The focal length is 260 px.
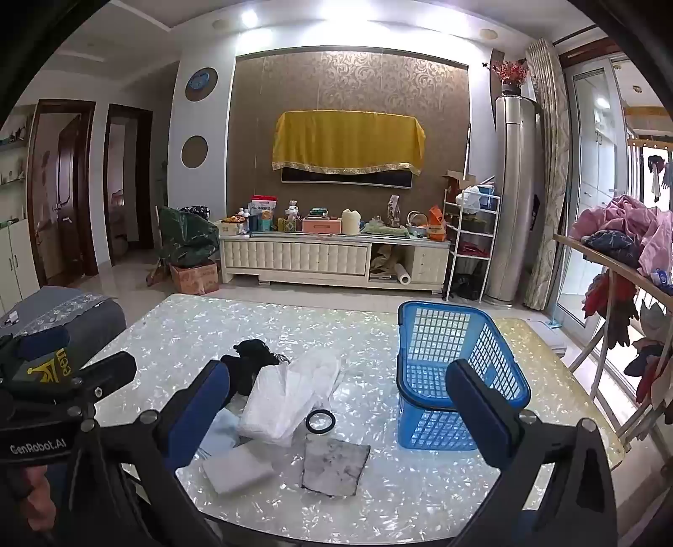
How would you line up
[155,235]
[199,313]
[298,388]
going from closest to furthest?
[298,388]
[199,313]
[155,235]

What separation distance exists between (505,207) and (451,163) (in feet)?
1.821

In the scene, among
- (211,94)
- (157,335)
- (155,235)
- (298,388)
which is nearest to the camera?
(298,388)

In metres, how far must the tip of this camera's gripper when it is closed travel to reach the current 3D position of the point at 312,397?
0.258

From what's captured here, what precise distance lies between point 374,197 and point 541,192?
1.400 meters

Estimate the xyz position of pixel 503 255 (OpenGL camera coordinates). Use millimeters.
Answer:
(1236, 231, -1645)

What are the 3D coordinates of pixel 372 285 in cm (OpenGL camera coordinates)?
(24.3, 0.9, -184.6)

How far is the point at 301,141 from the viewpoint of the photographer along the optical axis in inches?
68.33

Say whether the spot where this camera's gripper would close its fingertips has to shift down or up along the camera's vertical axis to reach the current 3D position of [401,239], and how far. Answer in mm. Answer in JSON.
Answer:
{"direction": "up", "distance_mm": 357}

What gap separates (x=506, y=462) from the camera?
51 mm

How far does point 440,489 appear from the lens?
238 millimetres

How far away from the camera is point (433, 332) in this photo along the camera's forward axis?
0.456 metres

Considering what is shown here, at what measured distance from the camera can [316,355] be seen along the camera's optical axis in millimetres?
479

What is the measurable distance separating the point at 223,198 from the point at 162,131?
76.97 inches

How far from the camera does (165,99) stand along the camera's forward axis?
2197mm

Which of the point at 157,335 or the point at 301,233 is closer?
the point at 157,335

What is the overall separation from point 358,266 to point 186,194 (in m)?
1.696

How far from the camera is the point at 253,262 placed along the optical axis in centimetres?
182.7

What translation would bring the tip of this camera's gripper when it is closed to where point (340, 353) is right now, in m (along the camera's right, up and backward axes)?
(0.002, -0.103, -0.396)

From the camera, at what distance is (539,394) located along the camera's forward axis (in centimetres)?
37.4

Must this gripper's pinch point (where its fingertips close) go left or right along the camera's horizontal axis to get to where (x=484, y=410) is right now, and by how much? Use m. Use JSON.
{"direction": "right", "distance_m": 0.049}

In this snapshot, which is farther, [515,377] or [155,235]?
[155,235]

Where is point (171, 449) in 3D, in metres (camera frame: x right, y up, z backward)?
(-0.050, -0.049, -0.054)

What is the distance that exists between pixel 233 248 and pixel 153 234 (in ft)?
7.127

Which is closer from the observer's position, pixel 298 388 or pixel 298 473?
pixel 298 473

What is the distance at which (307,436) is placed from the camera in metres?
0.319

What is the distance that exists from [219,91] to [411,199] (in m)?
1.950
